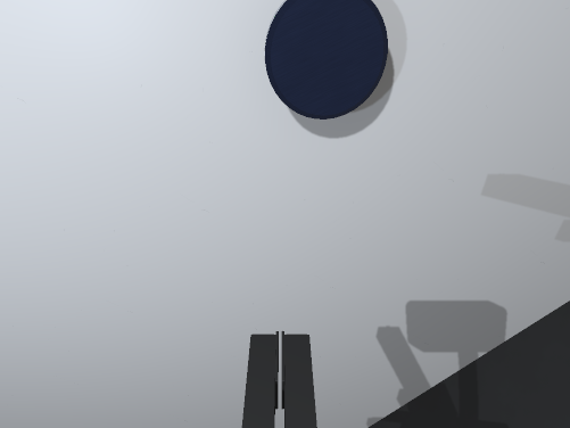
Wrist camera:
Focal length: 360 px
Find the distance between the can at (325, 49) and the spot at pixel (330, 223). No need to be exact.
0.16 metres
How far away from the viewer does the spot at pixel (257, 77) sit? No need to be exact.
0.29 metres
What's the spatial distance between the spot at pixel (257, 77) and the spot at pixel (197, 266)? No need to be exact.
0.20 metres
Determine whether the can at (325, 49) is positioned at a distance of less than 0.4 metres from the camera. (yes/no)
yes
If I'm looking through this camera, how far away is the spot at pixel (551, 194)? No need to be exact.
0.35 metres
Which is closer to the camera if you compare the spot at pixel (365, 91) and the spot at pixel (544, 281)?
the spot at pixel (365, 91)
